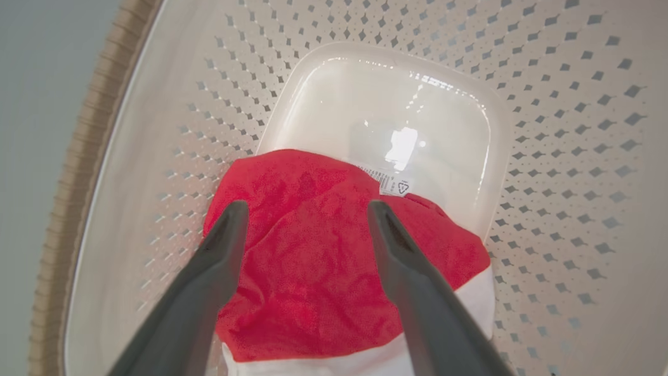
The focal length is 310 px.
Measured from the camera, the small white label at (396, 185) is 251 millimetres away.
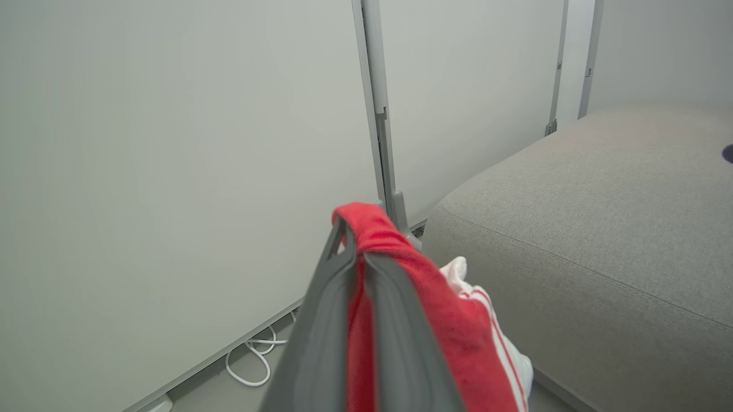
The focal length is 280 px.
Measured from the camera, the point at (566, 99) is 1240 millimetres away.
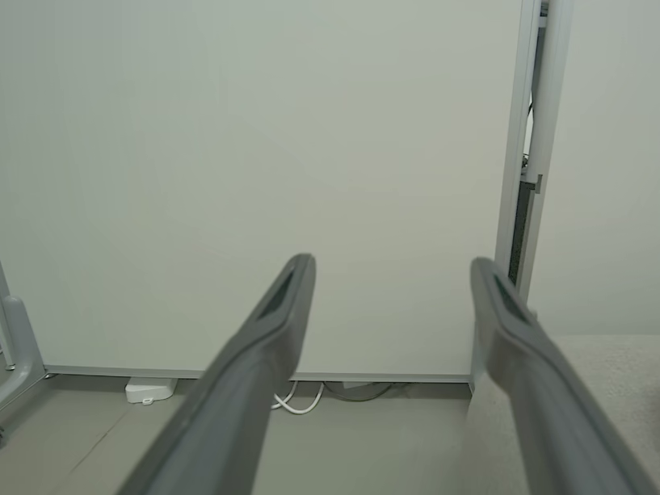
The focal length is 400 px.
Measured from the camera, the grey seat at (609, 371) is 364 millimetres away.
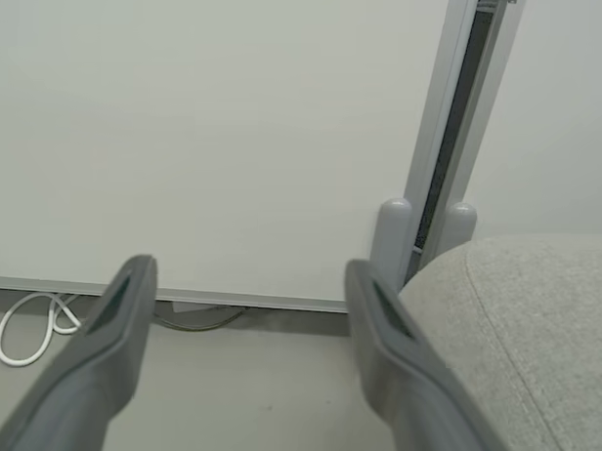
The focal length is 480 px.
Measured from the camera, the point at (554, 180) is 609 millimetres away.
